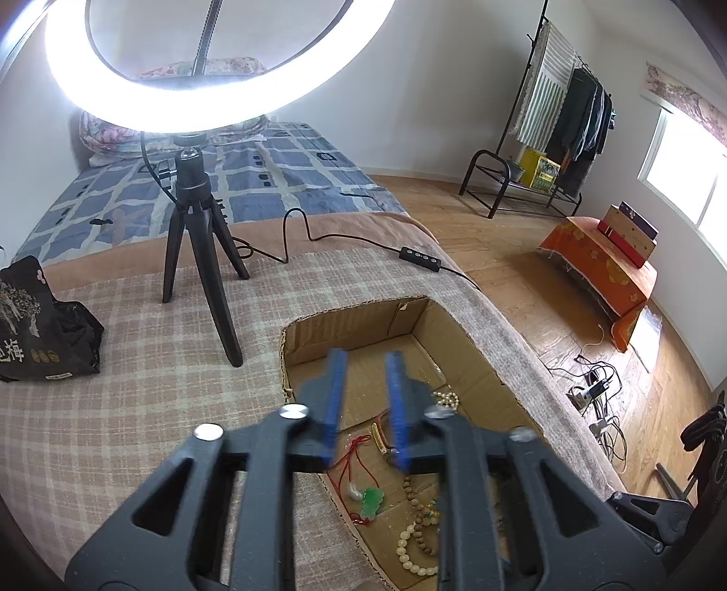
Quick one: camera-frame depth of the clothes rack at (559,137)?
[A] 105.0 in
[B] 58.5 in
B
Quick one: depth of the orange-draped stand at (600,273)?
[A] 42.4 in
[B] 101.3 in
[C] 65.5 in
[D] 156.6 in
A
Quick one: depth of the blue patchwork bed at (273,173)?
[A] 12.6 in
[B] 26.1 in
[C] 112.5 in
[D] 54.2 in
B
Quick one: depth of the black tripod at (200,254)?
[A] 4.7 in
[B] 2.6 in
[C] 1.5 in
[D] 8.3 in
D
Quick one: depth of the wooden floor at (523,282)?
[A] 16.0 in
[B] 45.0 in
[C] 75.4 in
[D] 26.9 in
B
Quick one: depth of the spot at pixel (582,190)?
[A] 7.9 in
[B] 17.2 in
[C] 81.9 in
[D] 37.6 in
C
